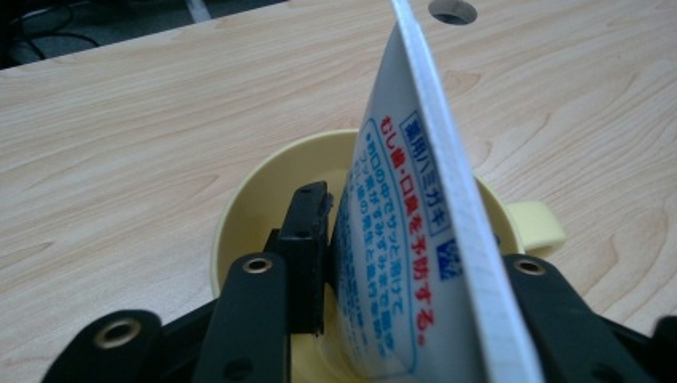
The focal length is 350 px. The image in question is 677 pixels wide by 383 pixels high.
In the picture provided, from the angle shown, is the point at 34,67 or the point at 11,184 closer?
the point at 11,184

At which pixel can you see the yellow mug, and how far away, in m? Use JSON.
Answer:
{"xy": [241, 216], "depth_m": 0.104}

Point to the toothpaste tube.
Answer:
[415,264]

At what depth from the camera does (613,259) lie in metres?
0.209

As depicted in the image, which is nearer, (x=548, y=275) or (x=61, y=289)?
(x=548, y=275)

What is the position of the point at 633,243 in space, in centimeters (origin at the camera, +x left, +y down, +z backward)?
(-18.4, 3.2, -21.5)

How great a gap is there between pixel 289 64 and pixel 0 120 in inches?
8.29

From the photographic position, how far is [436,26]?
13.13 inches

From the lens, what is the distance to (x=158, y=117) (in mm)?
252

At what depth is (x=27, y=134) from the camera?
0.779ft

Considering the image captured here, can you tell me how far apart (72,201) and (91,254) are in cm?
4.2

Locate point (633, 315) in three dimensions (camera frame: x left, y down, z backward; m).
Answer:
(-0.163, 0.069, -0.191)

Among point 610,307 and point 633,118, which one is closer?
point 610,307

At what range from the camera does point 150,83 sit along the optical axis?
27.1 cm

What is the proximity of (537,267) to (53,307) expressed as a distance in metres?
0.221

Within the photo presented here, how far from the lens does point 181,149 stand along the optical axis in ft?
0.779

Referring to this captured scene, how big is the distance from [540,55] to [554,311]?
330mm

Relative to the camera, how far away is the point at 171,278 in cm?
18.9

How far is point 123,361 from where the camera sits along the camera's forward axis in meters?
0.052
